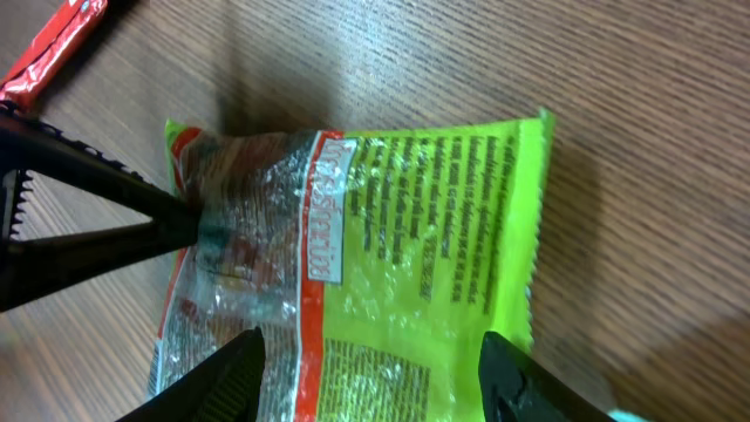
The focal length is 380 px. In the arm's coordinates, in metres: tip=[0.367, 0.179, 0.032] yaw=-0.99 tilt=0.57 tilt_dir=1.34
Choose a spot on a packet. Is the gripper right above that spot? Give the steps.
Packet: pixel (363, 252)
Spot straight below the gripper: (401, 322)
Offset right in the image ~ -0.013 m
Offset up in the image ~ 0.020 m
Image right, in the arm's axes = (cos(yaw), sin(yaw)) = (cos(-0.99), sin(-0.99)) = (0.549, -0.836)
Image up, in the arm's axes = (-sin(yaw), cos(yaw)) = (0.836, 0.549)
Move = offset right * image right + offset up * image up = -0.013 * (0.549, -0.836) + 0.020 * (0.836, 0.549) = (0.010, 0.022) m
Goal = tip + move = (0.367, 0.179) + (0.010, 0.022) = (0.377, 0.201) m
Length of the move = sqrt(0.010**2 + 0.022**2) = 0.024 m
Lined up (within 0.02 m)? 0.024 >= 0.02, so no
